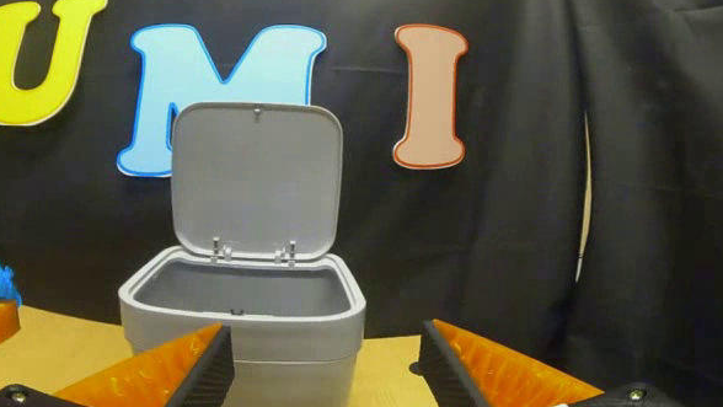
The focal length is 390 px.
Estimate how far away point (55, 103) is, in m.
0.575
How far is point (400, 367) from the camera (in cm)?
59.2
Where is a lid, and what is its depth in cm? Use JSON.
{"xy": [256, 180], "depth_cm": 42.9}
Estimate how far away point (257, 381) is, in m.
0.250
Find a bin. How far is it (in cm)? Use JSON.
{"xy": [247, 373], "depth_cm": 24.7}
